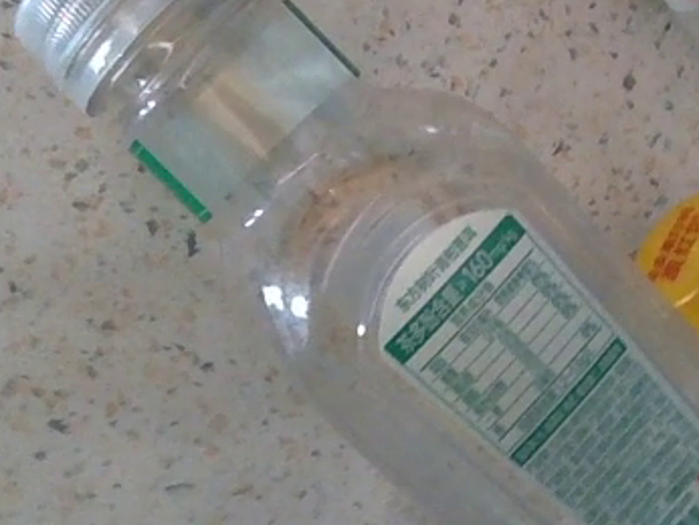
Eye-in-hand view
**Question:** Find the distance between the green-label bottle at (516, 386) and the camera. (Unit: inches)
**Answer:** About 5.0in

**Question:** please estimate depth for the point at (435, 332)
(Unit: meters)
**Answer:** About 0.124m

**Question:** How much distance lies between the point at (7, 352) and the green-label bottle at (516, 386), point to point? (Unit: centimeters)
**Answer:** About 10.5cm

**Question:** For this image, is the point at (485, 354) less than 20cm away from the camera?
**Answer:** Yes

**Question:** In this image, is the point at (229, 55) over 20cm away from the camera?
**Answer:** No

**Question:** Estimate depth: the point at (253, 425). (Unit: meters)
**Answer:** About 0.178m

